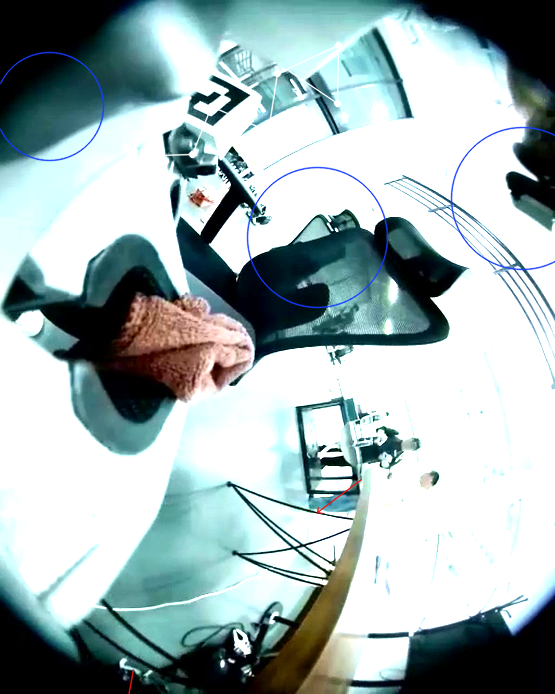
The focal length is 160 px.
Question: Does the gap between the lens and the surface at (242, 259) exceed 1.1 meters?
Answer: Yes

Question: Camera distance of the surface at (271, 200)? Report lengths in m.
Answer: 2.82

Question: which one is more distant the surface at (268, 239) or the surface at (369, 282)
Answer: surface at (268, 239)

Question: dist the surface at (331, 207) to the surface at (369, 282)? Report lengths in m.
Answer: 4.20

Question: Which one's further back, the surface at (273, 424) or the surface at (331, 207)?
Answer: surface at (331, 207)

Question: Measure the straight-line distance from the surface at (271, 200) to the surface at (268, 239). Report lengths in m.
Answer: 0.88

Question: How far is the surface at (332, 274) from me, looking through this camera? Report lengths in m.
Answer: 0.42

